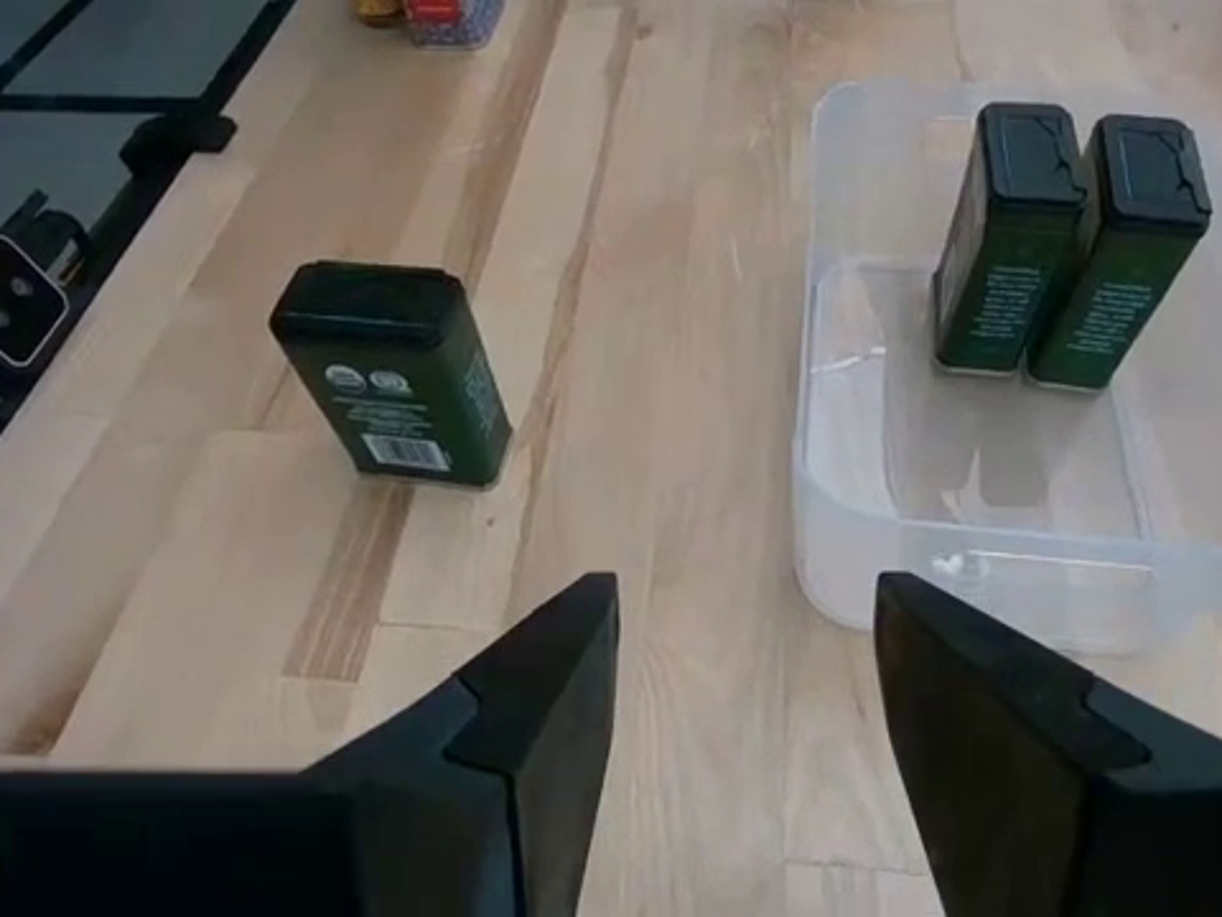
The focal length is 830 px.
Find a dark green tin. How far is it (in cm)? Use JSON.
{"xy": [372, 327], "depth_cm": 24.8}
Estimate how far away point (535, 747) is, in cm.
6.3
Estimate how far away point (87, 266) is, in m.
0.390
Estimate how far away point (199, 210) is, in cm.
41.7
